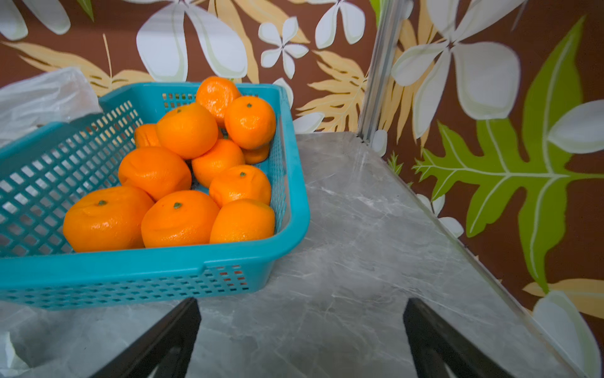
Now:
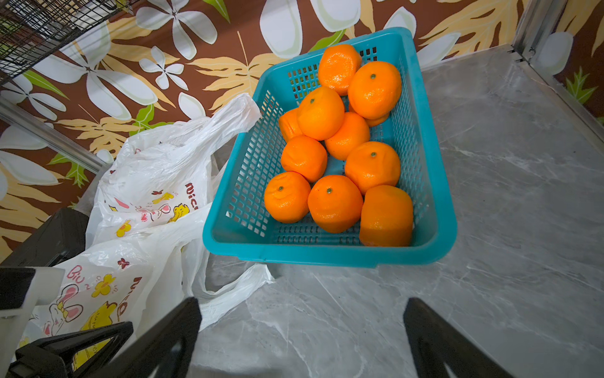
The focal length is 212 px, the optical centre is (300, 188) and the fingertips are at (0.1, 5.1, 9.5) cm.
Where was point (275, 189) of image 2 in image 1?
[90, 203]
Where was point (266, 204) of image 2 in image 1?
[65, 225]
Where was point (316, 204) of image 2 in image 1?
[153, 222]
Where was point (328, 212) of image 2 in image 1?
[169, 232]
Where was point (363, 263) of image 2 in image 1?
[180, 265]
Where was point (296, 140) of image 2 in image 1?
[149, 150]
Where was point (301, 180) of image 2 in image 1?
[142, 197]
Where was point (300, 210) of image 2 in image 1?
[127, 237]
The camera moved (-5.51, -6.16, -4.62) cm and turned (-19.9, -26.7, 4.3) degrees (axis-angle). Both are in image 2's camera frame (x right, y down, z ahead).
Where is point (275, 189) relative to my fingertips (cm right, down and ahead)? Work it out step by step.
In image 1: (90, 203)
Lens distortion: small
With the camera's turn undone = (90, 203) rotated by (19.9, 26.7, -4.3) degrees = (228, 142)
Disparity in x = 228 - 275 = -47 px
Pixels from centre = 228 - 300 = -72 px
Depth = (focal length × move right - pixels from centre × move ahead) / disparity = (212 × (-5.51) - (-72) × (-4.62)) / (-47) = (-1168.12 - 332.64) / (-47) = -1500.76 / (-47) = 31.9 cm
Right of the camera = (x - centre x) × depth / focal length = (275 - 300) × 31.9 / 212 = -3.8 cm
Down from the camera = (y - centre y) × depth / focal length = (189 - 188) × 31.9 / 212 = 0.2 cm
From the fingertips = (right, down, depth) - fingertips = (-3.8, 0.2, 31.9) - (0.1, 5.1, 9.5) = (-3.9, -4.9, 22.4) cm
If I closed now, would that point be between the fingertips? no
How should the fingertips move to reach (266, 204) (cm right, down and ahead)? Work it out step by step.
In image 1: (65, 225)
Lens distortion: small
With the camera's turn undone = (65, 225) rotated by (19.9, 26.7, -4.3) degrees = (218, 159)
Disparity in x = 218 - 266 = -48 px
Pixels from centre = 218 - 300 = -82 px
Depth = (focal length × move right - pixels from centre × move ahead) / disparity = (212 × (-5.51) - (-82) × (-4.62)) / (-48) = (-1168.12 - 378.84) / (-48) = -1546.96 / (-48) = 32.2 cm
Right of the camera ≈ -5.2 cm
Down from the camera ≈ 2.2 cm
From the fingertips = (right, down, depth) - fingertips = (-5.2, 2.2, 32.2) - (0.1, 5.1, 9.5) = (-5.3, -2.9, 22.7) cm
If I closed now, would that point be between the fingertips? no
